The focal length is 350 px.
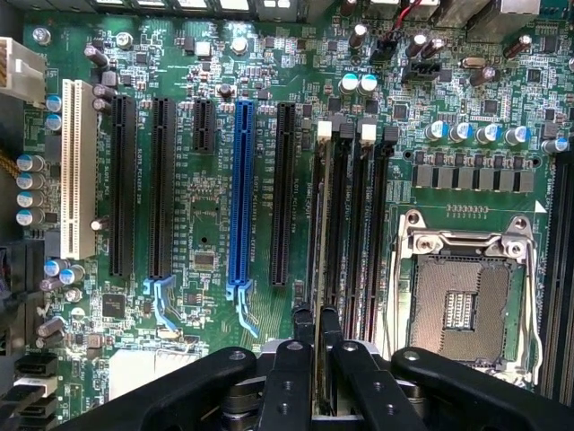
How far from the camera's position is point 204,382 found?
0.089 m

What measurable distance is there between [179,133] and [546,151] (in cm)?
18.8

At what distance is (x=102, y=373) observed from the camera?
7.44 inches

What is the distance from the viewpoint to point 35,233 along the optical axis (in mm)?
183

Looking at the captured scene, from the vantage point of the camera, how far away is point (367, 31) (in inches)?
6.90

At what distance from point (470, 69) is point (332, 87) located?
0.071 metres

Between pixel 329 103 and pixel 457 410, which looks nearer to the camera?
pixel 457 410

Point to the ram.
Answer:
(322, 242)

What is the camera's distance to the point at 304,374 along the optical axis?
0.092 metres

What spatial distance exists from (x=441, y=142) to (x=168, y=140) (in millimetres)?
138

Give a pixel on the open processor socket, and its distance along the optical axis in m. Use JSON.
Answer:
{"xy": [461, 288], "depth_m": 0.182}

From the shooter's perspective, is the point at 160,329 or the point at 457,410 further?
the point at 160,329

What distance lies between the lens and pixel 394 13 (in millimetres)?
169

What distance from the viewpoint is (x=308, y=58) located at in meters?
0.178

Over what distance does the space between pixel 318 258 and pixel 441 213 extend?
0.223 feet

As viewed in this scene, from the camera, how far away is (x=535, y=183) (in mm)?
180

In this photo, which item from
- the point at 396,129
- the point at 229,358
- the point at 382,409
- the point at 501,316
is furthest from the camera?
the point at 501,316

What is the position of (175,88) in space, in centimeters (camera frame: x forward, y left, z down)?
(17.9, 5.6, -6.7)

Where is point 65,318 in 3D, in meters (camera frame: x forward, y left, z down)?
(0.187, 0.118, 0.053)
